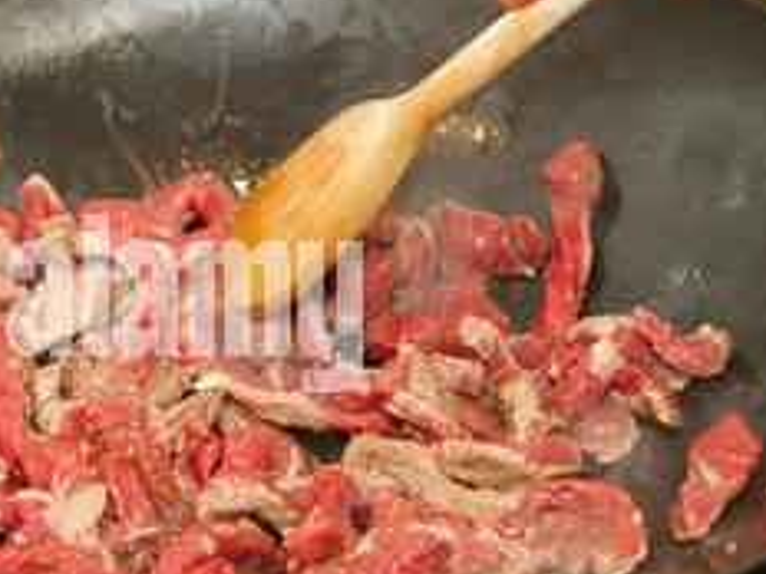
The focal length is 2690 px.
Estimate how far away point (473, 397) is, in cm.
97.9
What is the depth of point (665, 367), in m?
0.956
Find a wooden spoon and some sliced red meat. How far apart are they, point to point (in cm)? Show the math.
Wooden spoon: pixel (374, 153), depth ≈ 96.2 cm
Sliced red meat: pixel (569, 235), depth ≈ 99.7 cm
Gap in the image plane ≈ 8.0 cm
Depth gap = 99.7 − 96.2 = 3.5 cm
Straight-line distance = √(gap in the image plane² + depth gap²) = √(8.0² + 3.5²) = 8.7 cm
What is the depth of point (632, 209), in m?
1.009
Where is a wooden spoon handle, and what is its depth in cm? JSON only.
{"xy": [500, 44], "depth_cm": 93.3}
